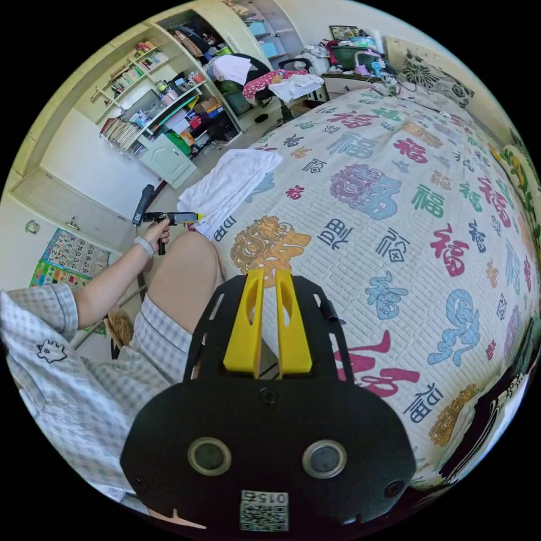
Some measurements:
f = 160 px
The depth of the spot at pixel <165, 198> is 71.1 in.
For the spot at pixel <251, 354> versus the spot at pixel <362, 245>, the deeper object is the spot at pixel <362, 245>.
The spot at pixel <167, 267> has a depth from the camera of 14.0 in.
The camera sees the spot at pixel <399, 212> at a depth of 11.2 in.
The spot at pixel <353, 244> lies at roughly 12.3 in from the camera.
